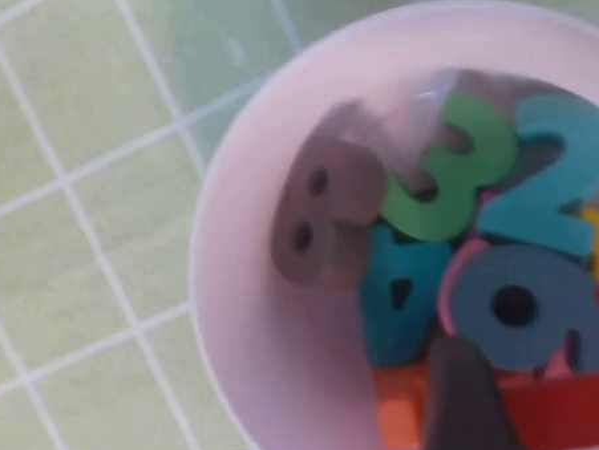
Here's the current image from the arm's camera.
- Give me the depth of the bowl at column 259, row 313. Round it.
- around 21 cm
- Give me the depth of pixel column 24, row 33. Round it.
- around 25 cm
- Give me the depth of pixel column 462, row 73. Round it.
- around 21 cm
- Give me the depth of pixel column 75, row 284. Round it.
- around 25 cm
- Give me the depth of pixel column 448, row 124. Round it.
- around 21 cm
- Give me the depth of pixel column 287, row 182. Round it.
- around 22 cm
